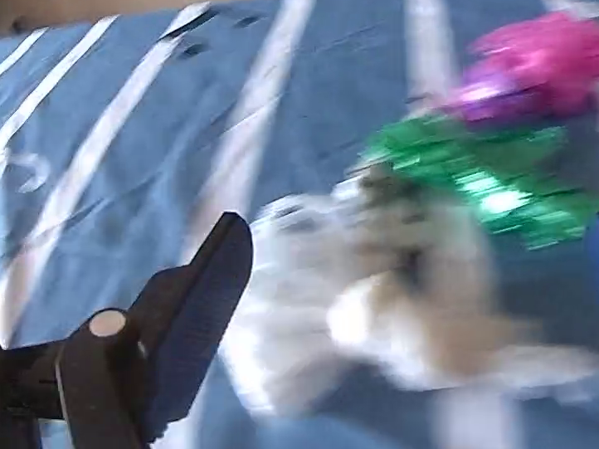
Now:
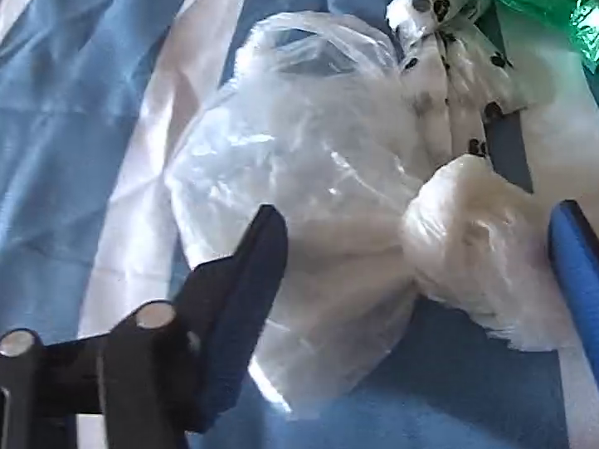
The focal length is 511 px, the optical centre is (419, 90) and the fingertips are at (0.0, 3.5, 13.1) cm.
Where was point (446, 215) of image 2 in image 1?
[356, 310]
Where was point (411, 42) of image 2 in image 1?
[358, 209]
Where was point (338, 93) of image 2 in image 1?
[312, 241]
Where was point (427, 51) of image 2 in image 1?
[368, 213]
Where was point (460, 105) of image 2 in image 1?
[386, 248]
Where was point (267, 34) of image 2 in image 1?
[273, 211]
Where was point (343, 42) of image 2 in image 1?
[318, 211]
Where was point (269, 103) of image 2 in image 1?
[272, 247]
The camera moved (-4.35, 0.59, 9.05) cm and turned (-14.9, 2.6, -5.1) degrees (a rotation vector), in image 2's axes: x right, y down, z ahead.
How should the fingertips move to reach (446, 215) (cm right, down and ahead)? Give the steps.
Same point in image 1: (356, 310)
Lens distortion: too large to triangulate
Depth ≈ 10.7 cm
Right of the camera = (x - centre x) · depth / focal length = (446 - 419) · 10.7 / 511 = 0.6 cm
Down from the camera = (y - centre y) · depth / focal length = (215 - 90) · 10.7 / 511 = 2.6 cm
From the fingertips = (right, down, depth) - fingertips = (0.6, 2.6, 10.7) - (0.0, 3.5, 13.1) = (0.6, -0.9, -2.4) cm
Between the fingers? maybe
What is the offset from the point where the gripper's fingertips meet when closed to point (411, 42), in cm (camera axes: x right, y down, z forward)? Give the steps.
Same point in image 1: (358, 209)
Lens distortion: small
With the camera's turn undone = (358, 209) rotated by (14.9, -2.6, 5.1) degrees = (332, 68)
Shift in x = 332 - 411 = -79 px
Pixels from centre = 332 - 419 = -87 px
Depth = (focal length · move right - pixels from centre · move ahead) / shift = (511 · (-4.35) - (-87) · 9.05) / (-79) = (-2222.85 - (-787.35)) / (-79) = -1435.5 / (-79) = 18.2 cm
Right of the camera = (x - centre x) · depth / focal length = (411 - 419) · 18.2 / 511 = -0.3 cm
Down from the camera = (y - centre y) · depth / focal length = (42 - 90) · 18.2 / 511 = -1.7 cm
From the fingertips = (right, down, depth) - fingertips = (-0.3, -1.7, 18.2) - (0.0, 3.5, 13.1) = (-0.3, -5.2, 5.1) cm
Between the fingers? no
